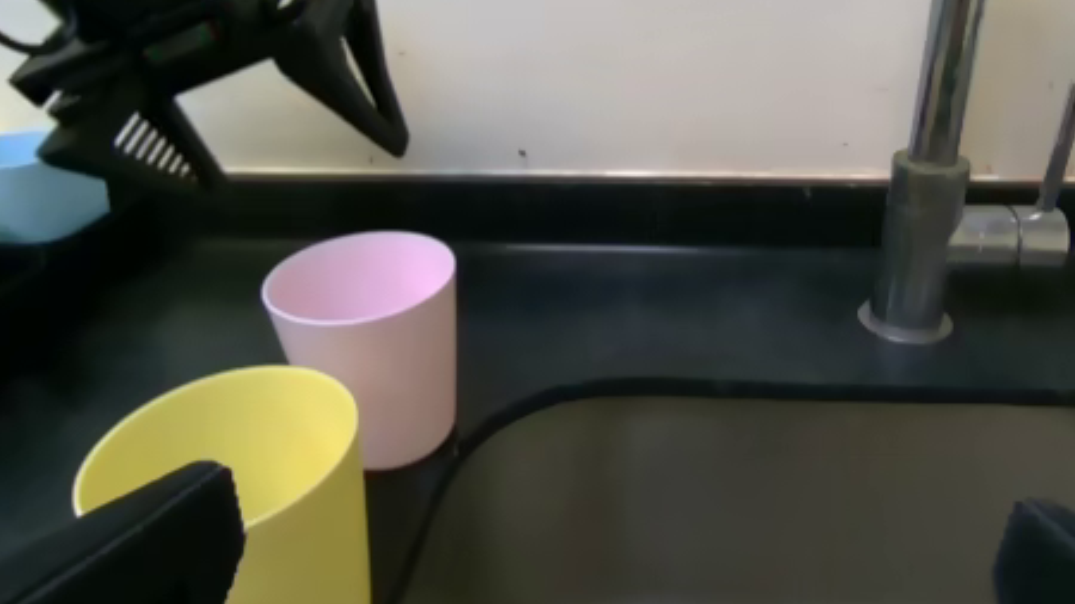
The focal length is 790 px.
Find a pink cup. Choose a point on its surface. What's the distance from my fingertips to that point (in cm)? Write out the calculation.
Where the fingertips would meet: pixel (620, 526), depth ≈ 9.7 cm
Pink cup: pixel (359, 297), depth ≈ 35.2 cm
Ahead = object depth − fingertip depth = 35.2 − 9.7 = 25.5 cm
Right of the fingertips ≈ -11.6 cm
Down from the fingertips ≈ -1.3 cm
Straight-line distance = √(ahead² + right² + down²) = √(25.5² + (-11.6)² + (-1.3)²) = 28.0 cm
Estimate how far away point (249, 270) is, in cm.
48.4
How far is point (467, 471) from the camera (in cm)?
33.2
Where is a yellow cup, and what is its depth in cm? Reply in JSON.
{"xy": [263, 418], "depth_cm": 27.1}
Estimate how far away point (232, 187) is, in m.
0.511
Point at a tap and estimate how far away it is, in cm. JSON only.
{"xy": [937, 232], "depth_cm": 38.3}
